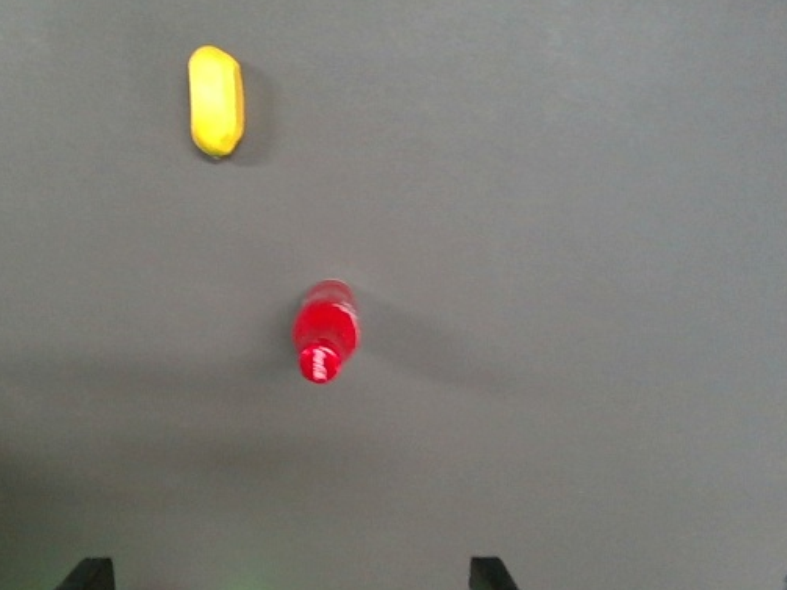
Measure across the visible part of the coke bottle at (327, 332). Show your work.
Physical size ≈ 5.3 cm
Edges: (291, 332), (359, 332)
Size in pixels = 359 − 291 = 68 px
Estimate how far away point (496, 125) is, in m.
0.520
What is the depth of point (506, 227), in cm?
54.4
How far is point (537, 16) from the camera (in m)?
0.494
